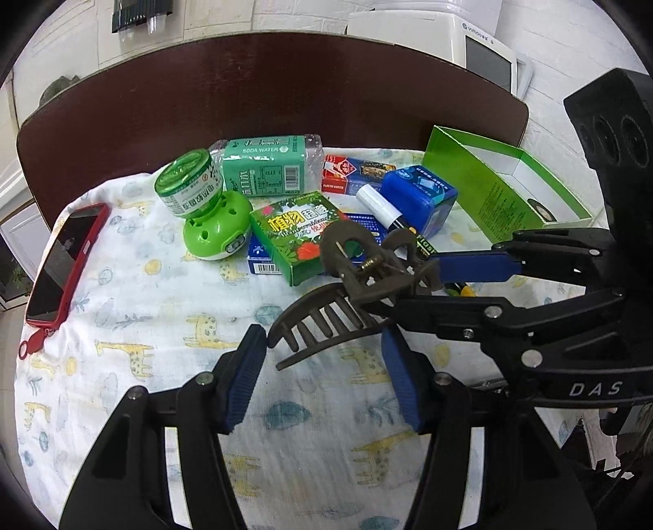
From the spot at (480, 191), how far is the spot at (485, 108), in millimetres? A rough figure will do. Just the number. 199
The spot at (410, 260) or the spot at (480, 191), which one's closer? spot at (410, 260)
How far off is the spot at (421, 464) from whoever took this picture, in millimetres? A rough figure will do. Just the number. 105
